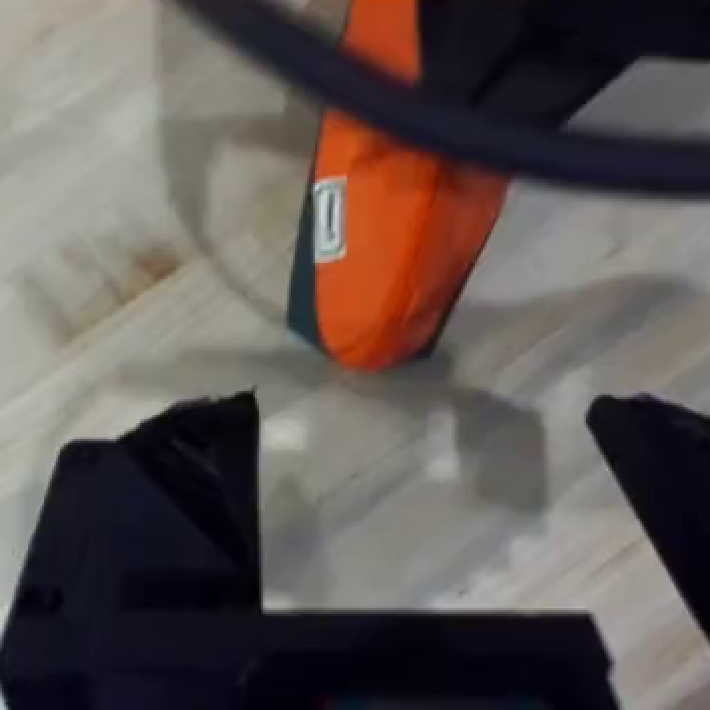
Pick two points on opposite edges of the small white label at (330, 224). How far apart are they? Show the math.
Physical span: about 3.8 cm
Edge pixels: (330, 180), (330, 262)
Span in pixels = 262 - 180 = 82 px
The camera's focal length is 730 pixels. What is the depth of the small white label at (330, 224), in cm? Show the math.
Distance from the camera = focal length * physical span / span in pixels = 730 * 3.8 / 82 = 33.8 cm
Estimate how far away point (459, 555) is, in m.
0.369
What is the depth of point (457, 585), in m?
0.367
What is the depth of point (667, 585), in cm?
36.9
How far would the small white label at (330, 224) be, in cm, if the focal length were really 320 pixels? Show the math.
Distance from the camera = focal length * physical span / span in pixels = 320 * 3.8 / 82 = 14.8 cm
